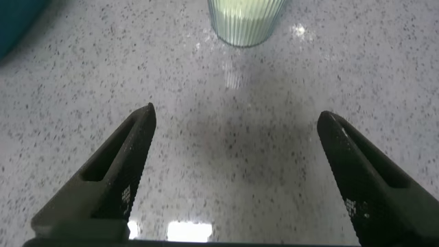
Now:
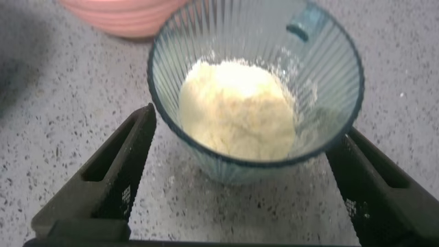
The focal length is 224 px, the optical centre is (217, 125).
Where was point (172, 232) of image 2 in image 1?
[200, 78]
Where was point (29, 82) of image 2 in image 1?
out of view
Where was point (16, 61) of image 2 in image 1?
out of view
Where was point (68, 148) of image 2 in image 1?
[119, 27]
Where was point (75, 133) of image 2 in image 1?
[123, 16]
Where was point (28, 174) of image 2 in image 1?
[94, 45]
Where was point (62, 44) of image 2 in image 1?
out of view
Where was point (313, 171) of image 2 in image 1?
[302, 38]
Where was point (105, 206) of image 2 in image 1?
on the gripper
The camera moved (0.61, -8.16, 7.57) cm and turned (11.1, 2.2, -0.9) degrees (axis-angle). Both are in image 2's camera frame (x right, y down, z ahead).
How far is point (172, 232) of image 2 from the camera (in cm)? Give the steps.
Match in image 1: (200, 78)
Lens distortion: small
Corrected for the turn = (200, 78) rotated by (-11.1, -2.2, 0.9) degrees = (192, 122)
Shift in y = 122 − 232 = -110 px
Pixels from centre = 122 − 125 = -3 px
Depth = (focal length × move down − pixels from centre × move ahead) ÷ shift = (224 × (-8.16) − (-3) × 7.57) ÷ (-110) = (-1827.84 − (-22.71)) ÷ (-110) = -1805.13 ÷ (-110) = 16.4 cm
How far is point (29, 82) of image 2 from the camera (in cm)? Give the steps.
Match in image 1: out of view, so can't triangulate
Estimated depth ≈ 20.5 cm
